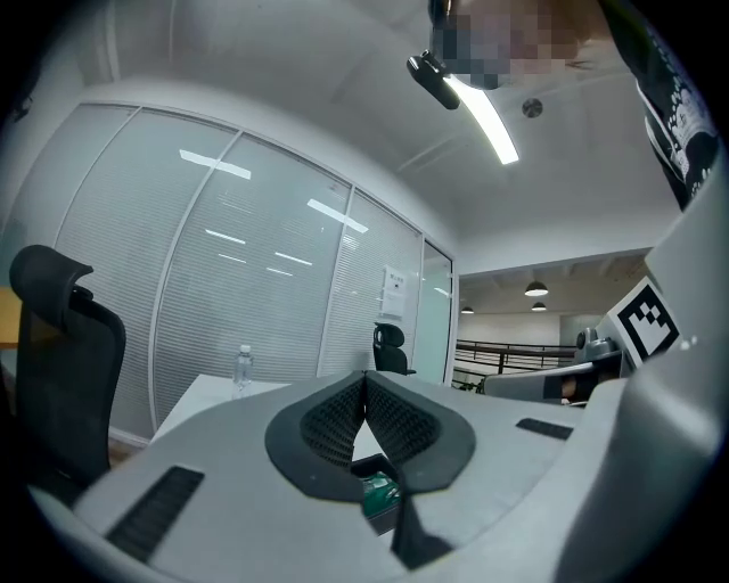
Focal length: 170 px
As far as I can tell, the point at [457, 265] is 255 centimetres from the camera.
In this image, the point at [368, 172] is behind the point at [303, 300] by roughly 51 centimetres.
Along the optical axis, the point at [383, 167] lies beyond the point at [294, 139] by 62 centimetres.
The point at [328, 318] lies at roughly 121 centimetres from the camera.
